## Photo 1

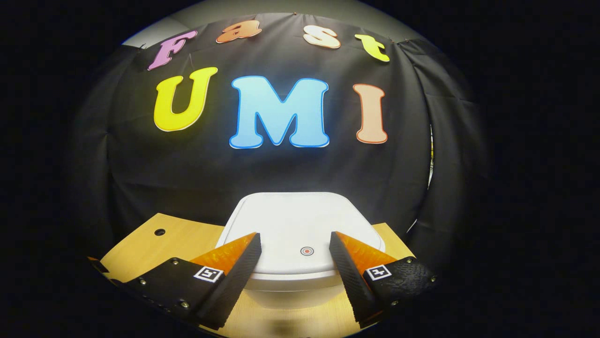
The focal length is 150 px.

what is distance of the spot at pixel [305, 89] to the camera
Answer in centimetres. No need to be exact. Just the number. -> 44
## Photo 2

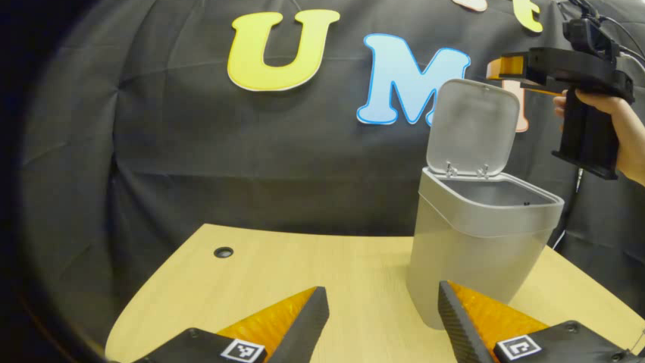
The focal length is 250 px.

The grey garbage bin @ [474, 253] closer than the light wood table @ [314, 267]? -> Yes
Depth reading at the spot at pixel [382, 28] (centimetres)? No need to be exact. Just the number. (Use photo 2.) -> 57
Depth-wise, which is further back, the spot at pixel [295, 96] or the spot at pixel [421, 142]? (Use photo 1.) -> spot at pixel [421, 142]
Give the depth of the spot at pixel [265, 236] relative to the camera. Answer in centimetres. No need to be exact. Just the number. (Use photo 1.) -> 16
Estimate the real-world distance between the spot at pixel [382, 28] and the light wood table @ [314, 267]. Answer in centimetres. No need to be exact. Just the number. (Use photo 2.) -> 78
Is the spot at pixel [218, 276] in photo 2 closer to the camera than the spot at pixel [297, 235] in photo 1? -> No
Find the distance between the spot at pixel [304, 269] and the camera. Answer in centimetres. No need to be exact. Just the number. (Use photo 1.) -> 12
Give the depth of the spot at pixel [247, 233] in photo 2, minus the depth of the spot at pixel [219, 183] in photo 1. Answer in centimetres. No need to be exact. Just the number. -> 24
